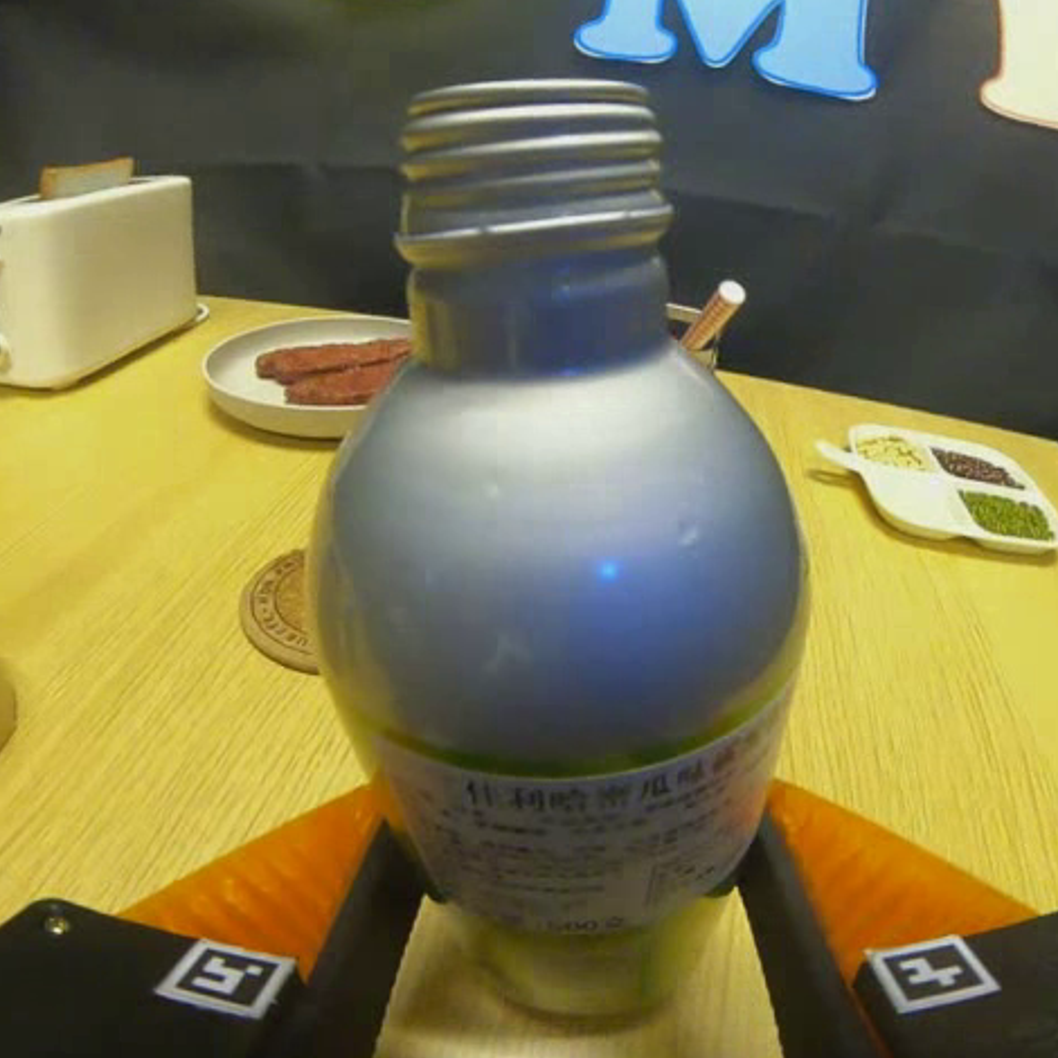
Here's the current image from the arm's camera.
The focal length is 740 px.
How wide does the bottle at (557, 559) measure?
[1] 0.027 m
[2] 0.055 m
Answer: 2
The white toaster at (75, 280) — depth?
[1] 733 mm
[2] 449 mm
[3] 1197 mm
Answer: 2
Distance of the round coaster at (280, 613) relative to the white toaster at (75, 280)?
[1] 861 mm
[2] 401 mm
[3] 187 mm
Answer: 2
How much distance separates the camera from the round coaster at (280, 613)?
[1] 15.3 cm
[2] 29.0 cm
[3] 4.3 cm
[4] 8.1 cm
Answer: 2
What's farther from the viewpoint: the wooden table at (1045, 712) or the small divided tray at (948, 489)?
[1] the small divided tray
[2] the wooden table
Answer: 1
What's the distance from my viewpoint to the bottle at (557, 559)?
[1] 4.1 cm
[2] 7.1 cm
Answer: 2
